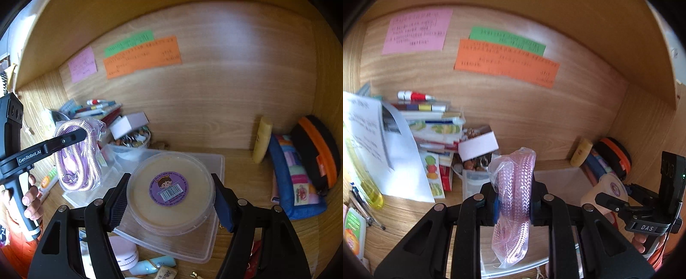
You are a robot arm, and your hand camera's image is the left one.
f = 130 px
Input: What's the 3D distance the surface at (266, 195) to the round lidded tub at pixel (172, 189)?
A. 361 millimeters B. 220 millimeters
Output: B
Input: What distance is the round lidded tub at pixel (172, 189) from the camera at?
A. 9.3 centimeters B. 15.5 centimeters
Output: A
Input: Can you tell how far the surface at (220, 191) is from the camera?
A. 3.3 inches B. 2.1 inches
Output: A
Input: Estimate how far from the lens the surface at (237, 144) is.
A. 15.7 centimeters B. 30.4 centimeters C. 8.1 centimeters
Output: B
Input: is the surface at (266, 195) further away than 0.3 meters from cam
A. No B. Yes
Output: A
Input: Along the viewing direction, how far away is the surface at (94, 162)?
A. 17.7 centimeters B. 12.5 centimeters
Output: A
